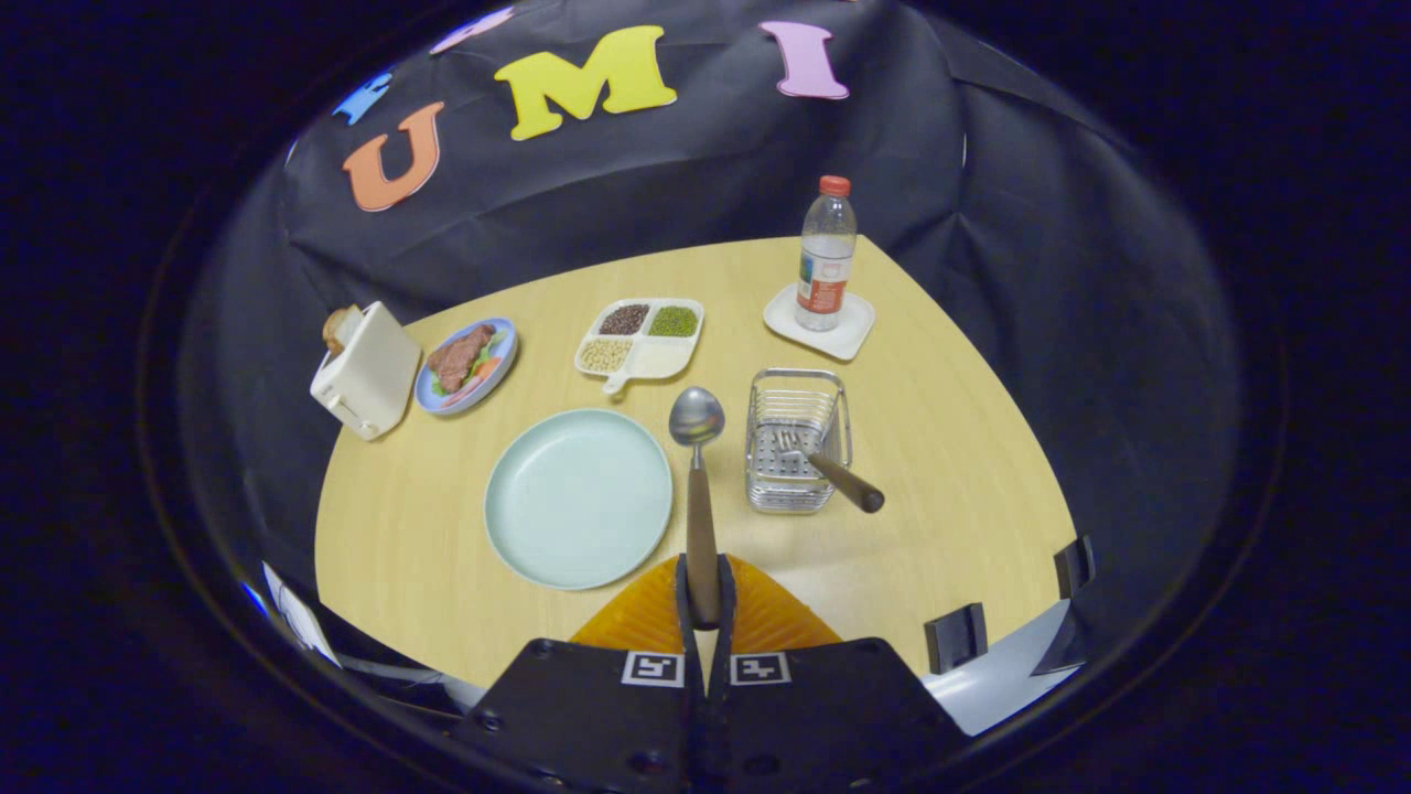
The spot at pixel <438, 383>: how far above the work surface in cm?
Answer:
5
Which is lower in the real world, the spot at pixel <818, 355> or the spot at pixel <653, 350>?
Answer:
spot at pixel <818, 355>
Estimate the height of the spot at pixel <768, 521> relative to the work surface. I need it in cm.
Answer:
0
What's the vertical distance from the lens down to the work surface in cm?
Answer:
31
